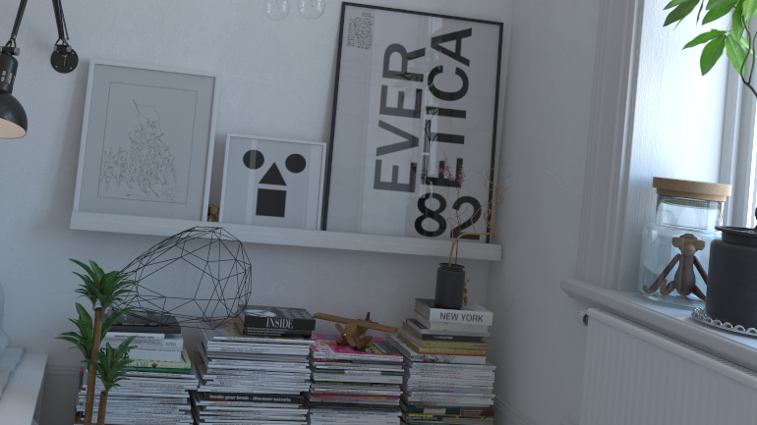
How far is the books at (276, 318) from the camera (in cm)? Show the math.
Edge pixels: (239, 318), (315, 321)
Real size: about 25.2 cm
Size in the image = sqrt((315 - 239)^2 + (321 - 318)^2) = 76 px
Focal length: about 870 px
Distance from the camera = focal length * real size / size in the image = 870 * 25.2 / 76 = 288.5 cm
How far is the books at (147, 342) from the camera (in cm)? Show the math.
Edge pixels: (102, 340), (183, 342)
Real size: about 26.2 cm
Size in the image = sqrt((183 - 102)^2 + (342 - 340)^2) = 81 px
Distance from the camera = focal length * real size / size in the image = 870 * 26.2 / 81 = 281.4 cm
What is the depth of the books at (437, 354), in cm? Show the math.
Edge pixels: (387, 340), (486, 362)
Real size: about 36.1 cm
Size in the image = sqrt((486 - 387)^2 + (362 - 340)^2) = 101 px
Distance from the camera = focal length * real size / size in the image = 870 * 36.1 / 101 = 311.0 cm
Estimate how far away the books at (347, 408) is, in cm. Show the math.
Edge pixels: (308, 409), (398, 406)
Real size: about 30.8 cm
Size in the image = sqrt((398 - 308)^2 + (409 - 406)^2) = 90 px
Distance from the camera = focal length * real size / size in the image = 870 * 30.8 / 90 = 297.7 cm
